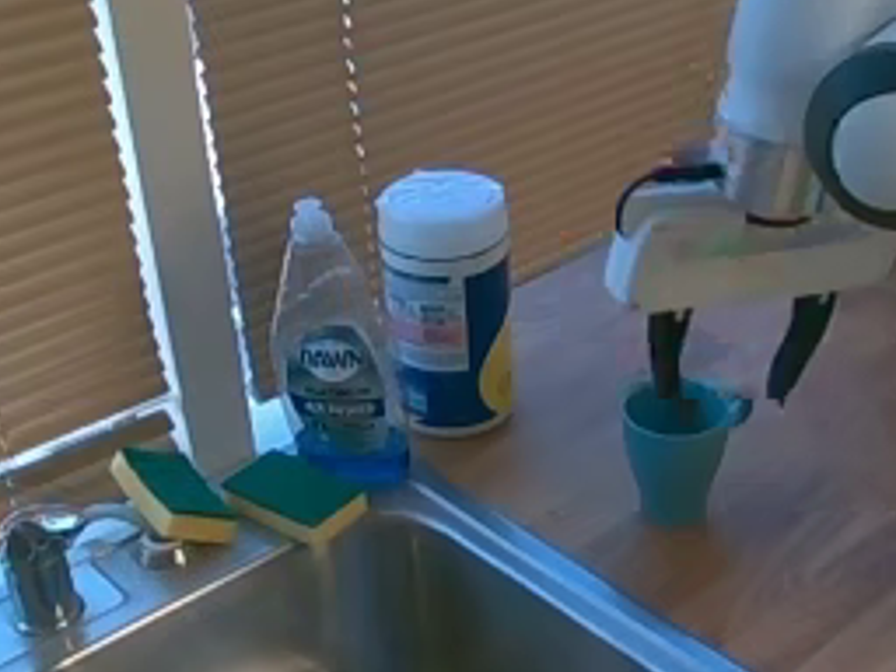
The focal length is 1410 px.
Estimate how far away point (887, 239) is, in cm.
93.6
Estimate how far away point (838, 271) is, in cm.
94.1
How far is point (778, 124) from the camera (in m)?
0.836
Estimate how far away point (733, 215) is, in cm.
88.4
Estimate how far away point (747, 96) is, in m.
0.842
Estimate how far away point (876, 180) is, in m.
0.726
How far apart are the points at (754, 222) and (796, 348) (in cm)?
13.0
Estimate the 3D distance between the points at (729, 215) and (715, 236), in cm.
1.8
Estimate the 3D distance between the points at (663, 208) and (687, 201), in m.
0.017
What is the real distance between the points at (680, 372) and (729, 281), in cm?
7.9
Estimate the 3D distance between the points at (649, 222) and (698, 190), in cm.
4.1
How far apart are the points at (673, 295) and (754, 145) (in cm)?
11.5
